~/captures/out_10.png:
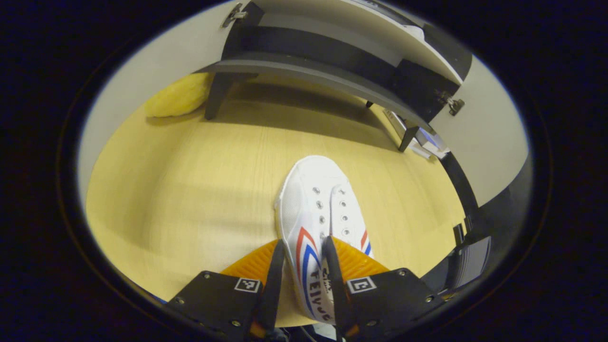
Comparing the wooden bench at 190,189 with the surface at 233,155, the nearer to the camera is the wooden bench at 190,189.
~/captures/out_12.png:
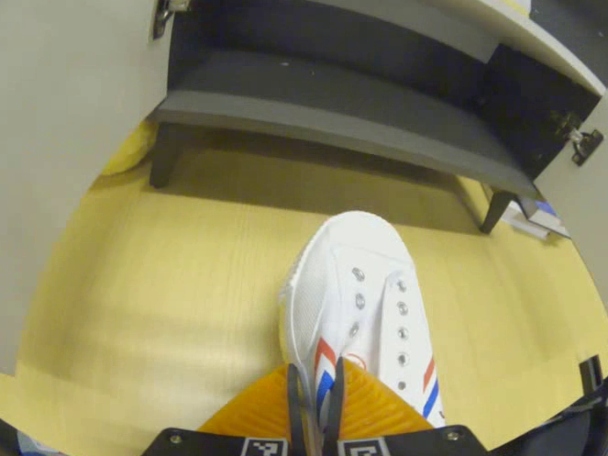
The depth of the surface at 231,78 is 0.226 meters.
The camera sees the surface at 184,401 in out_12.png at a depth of 0.160 meters.
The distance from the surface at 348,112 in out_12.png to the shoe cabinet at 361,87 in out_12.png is 0.082 meters.
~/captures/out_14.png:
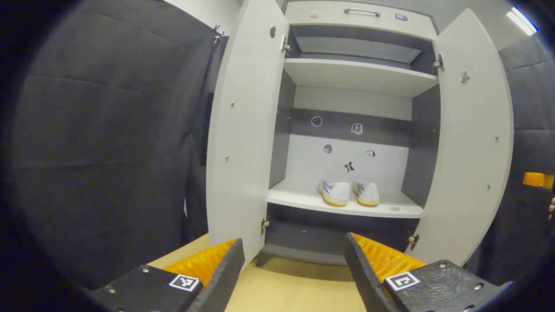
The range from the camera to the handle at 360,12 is 0.393 meters.
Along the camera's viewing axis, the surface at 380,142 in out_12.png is 0.209 meters out.
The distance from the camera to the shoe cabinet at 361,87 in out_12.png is 0.279 meters.
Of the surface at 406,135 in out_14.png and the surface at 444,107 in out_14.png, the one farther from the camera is the surface at 406,135 in out_14.png.
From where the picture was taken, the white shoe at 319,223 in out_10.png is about 0.146 meters away.
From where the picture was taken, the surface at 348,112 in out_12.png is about 0.229 meters away.
